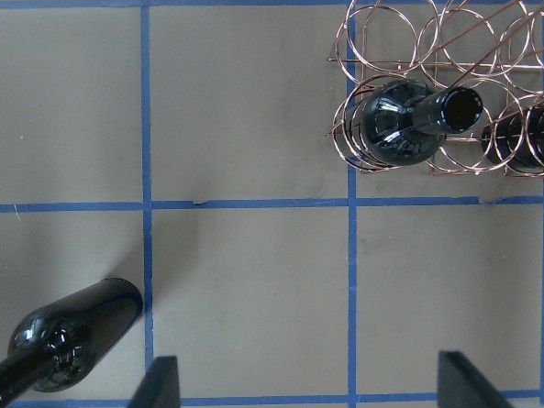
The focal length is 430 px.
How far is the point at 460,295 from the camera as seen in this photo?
0.517 metres

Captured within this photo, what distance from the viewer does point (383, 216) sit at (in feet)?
1.682

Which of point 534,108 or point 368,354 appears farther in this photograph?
point 368,354

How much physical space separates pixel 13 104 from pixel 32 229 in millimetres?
149

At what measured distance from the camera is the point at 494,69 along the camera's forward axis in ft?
1.644

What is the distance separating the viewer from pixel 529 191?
515 millimetres

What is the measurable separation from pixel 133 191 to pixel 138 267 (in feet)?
0.299

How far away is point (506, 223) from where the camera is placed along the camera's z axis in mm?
515

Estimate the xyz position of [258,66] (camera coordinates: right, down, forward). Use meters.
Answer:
(-0.016, -0.163, 0.505)

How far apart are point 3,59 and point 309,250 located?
426 mm

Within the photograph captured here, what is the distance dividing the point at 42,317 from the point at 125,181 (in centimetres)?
19.5

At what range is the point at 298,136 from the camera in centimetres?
50.9

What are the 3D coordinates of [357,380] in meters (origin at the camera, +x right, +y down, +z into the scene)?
(0.104, 0.215, 0.517)

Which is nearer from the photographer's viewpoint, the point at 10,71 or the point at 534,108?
the point at 534,108

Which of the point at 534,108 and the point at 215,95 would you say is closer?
the point at 534,108

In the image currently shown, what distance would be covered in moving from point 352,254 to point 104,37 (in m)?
0.390

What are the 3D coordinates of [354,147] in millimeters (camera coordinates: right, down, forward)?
(81, -56, 420)

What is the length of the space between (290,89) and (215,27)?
11.4cm

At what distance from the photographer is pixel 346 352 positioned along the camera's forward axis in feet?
1.693

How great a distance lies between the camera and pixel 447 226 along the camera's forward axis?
514mm

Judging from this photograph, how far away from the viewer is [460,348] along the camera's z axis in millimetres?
518
